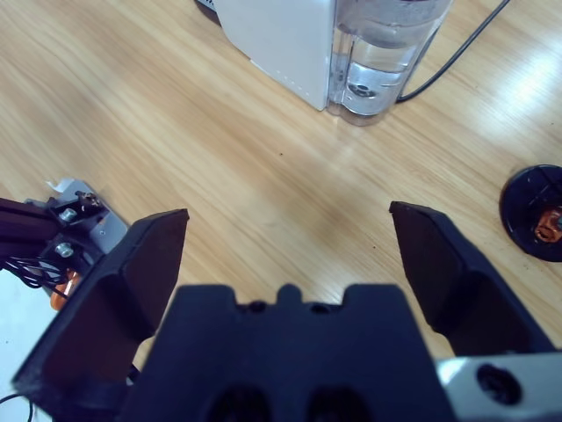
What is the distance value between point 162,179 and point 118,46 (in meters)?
0.229

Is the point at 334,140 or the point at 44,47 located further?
the point at 44,47

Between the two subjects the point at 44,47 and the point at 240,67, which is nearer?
the point at 240,67

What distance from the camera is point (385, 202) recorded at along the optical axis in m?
0.309

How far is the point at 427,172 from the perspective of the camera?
311 millimetres

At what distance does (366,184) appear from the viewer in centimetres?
31.5

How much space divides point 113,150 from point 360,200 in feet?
1.093

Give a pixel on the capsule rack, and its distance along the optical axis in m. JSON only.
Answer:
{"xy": [538, 212], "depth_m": 0.273}

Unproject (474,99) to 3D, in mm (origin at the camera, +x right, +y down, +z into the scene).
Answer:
(231, -153, 320)

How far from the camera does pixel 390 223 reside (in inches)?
11.99

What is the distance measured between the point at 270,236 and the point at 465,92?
302mm

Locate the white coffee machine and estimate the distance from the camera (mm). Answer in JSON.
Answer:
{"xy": [281, 35], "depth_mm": 263}

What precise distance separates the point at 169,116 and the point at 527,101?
1.504ft

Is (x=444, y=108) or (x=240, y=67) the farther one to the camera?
(x=240, y=67)

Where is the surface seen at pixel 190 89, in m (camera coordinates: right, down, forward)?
(-0.134, -0.184, 0.358)

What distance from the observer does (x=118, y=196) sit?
1.115 feet

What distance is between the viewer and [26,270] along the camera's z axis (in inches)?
10.79

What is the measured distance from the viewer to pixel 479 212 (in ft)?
0.978

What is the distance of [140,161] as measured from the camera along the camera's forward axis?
0.346 meters
